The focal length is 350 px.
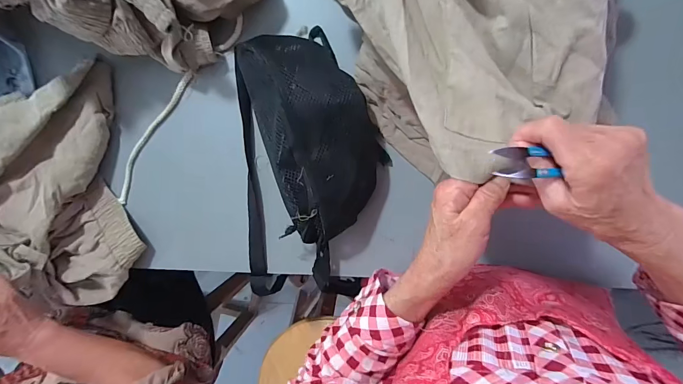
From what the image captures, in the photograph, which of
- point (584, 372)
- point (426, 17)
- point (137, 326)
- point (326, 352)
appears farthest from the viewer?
point (137, 326)

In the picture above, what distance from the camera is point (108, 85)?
0.505 metres

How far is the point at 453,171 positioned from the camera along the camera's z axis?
28.3cm

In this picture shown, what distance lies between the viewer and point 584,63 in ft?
0.875

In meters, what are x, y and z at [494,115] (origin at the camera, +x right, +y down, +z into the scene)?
(0.122, -0.061, 0.280)

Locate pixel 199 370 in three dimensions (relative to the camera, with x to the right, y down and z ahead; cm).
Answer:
(-25.9, 32.6, 64.4)

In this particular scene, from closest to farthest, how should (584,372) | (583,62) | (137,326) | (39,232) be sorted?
(584,372) → (583,62) → (39,232) → (137,326)

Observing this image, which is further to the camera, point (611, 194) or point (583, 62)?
point (583, 62)

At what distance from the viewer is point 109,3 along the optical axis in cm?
40.5

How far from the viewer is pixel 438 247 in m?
0.283

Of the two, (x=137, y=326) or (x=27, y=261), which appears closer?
(x=27, y=261)

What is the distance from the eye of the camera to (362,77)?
0.458 metres

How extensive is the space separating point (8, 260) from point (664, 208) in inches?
27.88

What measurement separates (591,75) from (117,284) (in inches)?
24.31

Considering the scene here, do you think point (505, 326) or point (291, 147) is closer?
point (505, 326)

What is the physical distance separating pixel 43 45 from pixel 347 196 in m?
0.514

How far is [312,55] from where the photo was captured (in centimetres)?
44.1

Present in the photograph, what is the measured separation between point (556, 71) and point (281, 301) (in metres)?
1.223

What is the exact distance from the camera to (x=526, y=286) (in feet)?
1.169

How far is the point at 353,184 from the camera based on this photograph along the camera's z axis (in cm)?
44.2

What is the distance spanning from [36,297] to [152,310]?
18.5 centimetres

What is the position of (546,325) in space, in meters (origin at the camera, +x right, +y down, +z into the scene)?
(0.167, 0.109, 0.288)

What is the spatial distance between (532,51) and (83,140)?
0.556m
